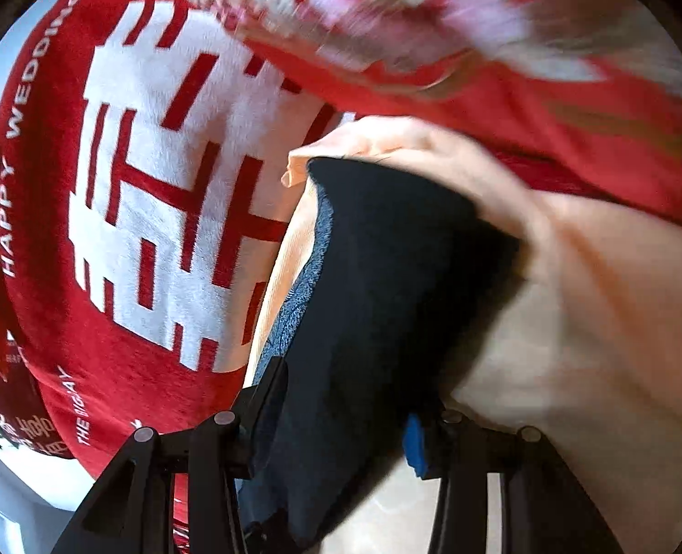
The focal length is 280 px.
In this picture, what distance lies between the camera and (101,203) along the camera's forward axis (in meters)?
0.200

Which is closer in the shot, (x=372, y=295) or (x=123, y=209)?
(x=372, y=295)

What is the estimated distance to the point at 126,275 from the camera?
23.5 cm

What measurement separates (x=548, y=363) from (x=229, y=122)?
271 mm

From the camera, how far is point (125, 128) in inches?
6.93

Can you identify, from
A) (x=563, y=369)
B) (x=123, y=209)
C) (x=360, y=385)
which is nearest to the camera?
(x=563, y=369)

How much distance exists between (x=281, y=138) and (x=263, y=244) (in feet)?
0.336

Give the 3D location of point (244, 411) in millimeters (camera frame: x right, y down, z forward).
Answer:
(-30, 41, 77)

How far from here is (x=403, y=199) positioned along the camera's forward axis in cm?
10.9

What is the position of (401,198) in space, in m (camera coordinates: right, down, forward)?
(0.024, -0.032, 0.109)

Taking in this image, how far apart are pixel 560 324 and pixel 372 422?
0.081m

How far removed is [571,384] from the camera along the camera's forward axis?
6.6 centimetres

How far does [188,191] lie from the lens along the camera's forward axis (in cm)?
22.0

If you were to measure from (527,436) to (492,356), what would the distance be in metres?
0.033

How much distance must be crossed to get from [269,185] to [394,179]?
0.544 ft

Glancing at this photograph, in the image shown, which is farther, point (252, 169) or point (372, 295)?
point (252, 169)

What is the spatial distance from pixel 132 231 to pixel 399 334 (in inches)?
10.31

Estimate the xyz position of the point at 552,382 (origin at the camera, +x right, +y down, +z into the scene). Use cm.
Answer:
(7.2, 3.4, 7.1)

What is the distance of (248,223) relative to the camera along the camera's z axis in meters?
0.253

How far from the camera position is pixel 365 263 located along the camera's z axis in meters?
0.114

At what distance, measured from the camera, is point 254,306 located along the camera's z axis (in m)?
0.288

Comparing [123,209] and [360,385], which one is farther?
[123,209]

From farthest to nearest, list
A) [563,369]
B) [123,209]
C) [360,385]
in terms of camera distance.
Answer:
1. [123,209]
2. [360,385]
3. [563,369]
